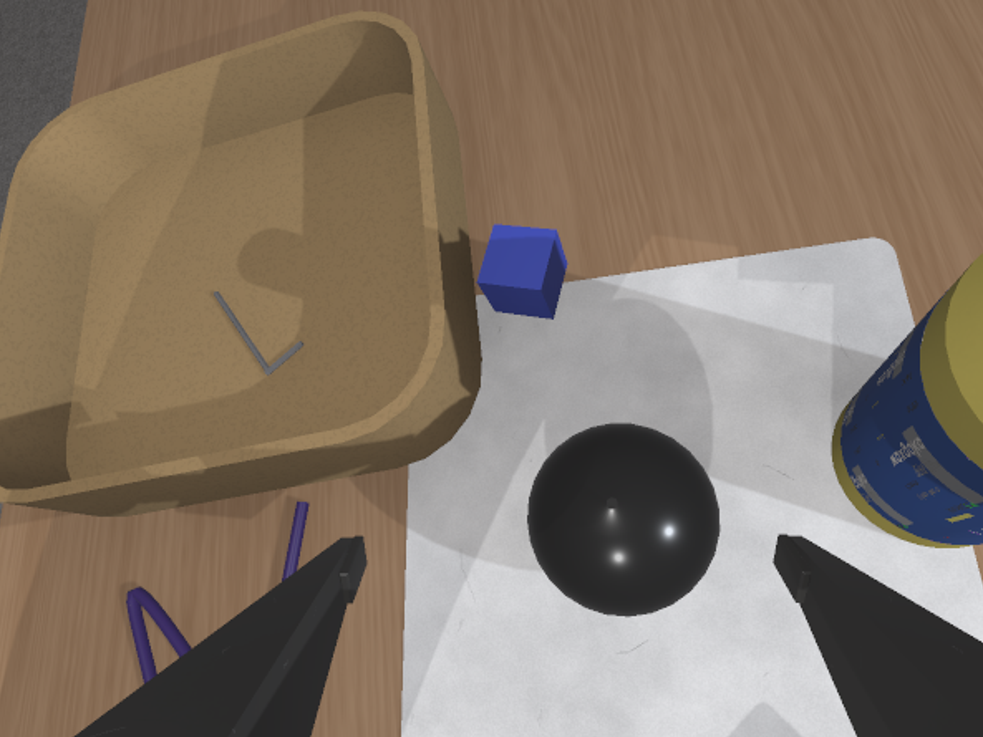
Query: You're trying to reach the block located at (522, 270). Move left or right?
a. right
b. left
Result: b.
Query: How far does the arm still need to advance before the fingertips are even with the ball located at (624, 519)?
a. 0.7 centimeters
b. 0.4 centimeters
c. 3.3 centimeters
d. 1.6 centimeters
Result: c.
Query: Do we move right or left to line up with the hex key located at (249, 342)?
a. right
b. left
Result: b.
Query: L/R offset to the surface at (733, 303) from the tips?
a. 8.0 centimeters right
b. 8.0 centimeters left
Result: a.
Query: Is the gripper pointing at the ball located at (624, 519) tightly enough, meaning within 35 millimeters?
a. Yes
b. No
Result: a.
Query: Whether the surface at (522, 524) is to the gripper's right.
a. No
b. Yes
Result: a.
